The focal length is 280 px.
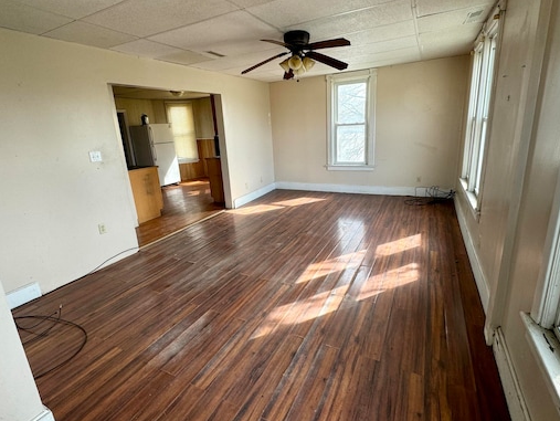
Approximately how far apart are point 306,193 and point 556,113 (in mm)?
4888

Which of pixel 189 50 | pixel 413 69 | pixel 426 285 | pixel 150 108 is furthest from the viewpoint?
pixel 150 108

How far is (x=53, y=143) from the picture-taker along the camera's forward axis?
2.70 metres

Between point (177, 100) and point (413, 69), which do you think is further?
point (177, 100)

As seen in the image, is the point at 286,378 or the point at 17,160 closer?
the point at 286,378

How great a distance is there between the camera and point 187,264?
10.5 ft

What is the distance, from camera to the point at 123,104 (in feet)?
22.8

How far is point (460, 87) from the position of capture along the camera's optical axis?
179 inches

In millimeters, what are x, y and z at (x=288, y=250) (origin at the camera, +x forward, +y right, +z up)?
(3397, 109, -476)

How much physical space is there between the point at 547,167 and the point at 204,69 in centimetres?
435

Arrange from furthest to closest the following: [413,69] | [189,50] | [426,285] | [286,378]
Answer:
[413,69] > [189,50] > [426,285] > [286,378]

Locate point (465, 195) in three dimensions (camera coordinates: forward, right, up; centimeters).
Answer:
(350, 234, 20)

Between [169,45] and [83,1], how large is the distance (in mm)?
1163

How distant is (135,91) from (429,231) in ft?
20.6

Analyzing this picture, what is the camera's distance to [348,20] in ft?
8.50

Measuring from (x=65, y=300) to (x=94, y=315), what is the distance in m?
0.50

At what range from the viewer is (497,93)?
2277 millimetres

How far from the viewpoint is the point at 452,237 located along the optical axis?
350 centimetres

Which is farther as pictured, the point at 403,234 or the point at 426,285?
the point at 403,234

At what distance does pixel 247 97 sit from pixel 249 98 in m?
0.04

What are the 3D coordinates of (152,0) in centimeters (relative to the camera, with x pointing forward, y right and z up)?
(197, -92, 152)

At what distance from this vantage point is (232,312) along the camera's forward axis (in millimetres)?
2316

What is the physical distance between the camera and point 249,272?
293cm
